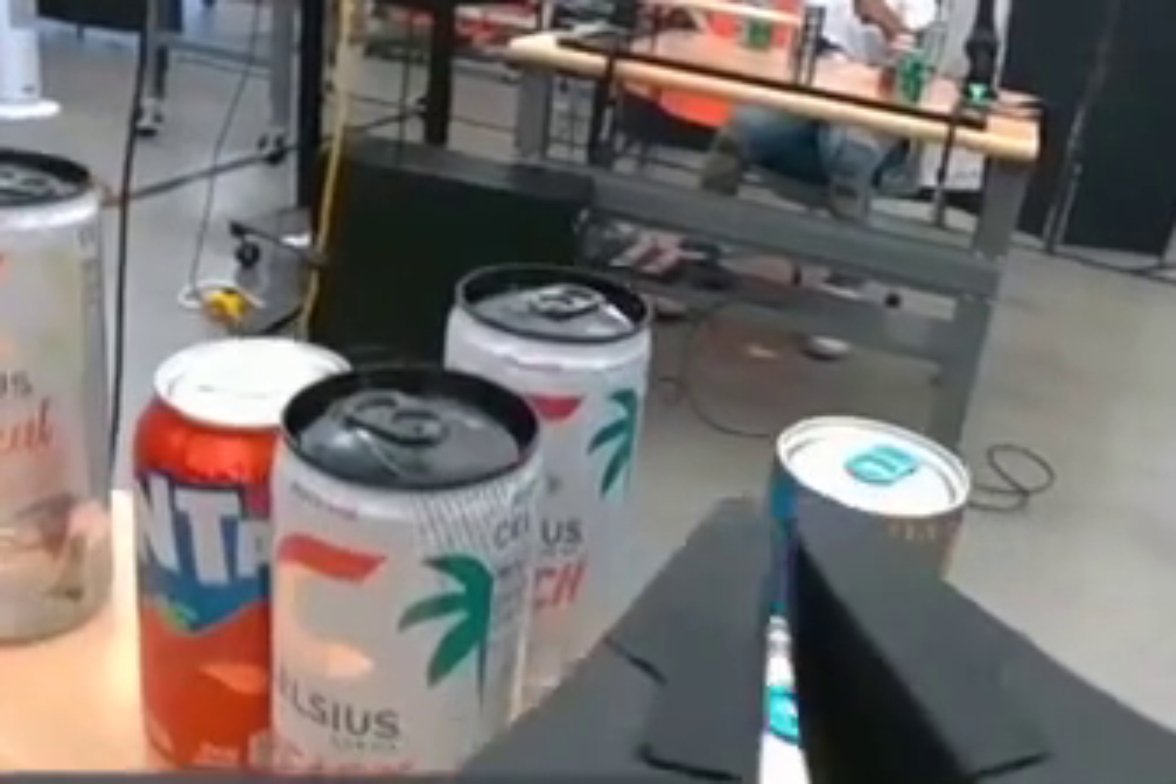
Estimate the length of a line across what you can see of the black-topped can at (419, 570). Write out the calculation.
Real size ~ 5.1 cm
Edge pixels: (274, 570), (526, 570)
Size in the image = 526 - 274 = 252 px
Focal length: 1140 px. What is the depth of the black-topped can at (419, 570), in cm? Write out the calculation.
Distance from the camera = focal length * real size / size in the image = 1140 * 5.1 / 252 = 23.1 cm
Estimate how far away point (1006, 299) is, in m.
3.980
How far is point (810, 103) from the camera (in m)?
2.471
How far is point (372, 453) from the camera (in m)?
0.229
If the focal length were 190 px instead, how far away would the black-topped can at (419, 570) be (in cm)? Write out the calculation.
Distance from the camera = focal length * real size / size in the image = 190 * 5.1 / 252 = 3.8 cm
